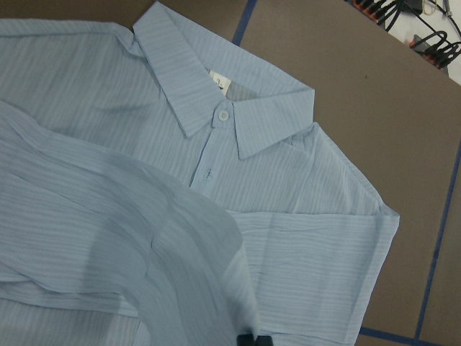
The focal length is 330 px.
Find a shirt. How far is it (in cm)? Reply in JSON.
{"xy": [138, 94], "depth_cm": 32.3}
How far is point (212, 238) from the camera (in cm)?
21.0
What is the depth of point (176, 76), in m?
0.337
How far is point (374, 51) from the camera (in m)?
0.453
